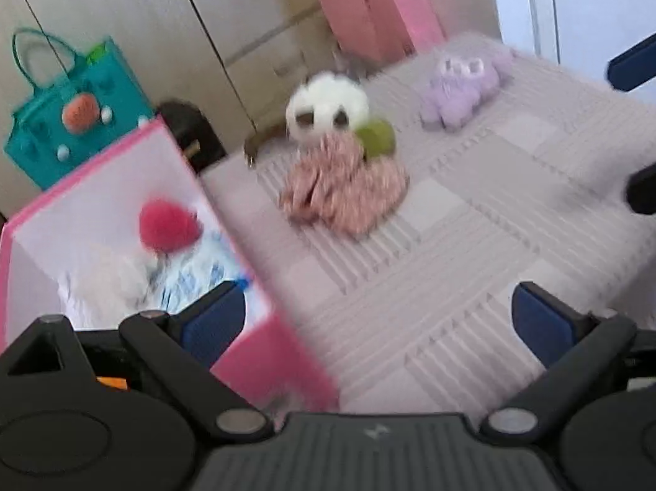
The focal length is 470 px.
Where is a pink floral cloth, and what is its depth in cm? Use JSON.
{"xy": [332, 186], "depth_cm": 38.0}
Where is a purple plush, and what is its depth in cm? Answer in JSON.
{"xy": [460, 86], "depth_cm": 45.6}
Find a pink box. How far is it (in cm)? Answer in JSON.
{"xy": [91, 206], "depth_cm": 39.6}
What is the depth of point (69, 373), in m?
0.06
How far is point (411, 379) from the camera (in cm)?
27.8
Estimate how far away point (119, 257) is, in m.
0.36
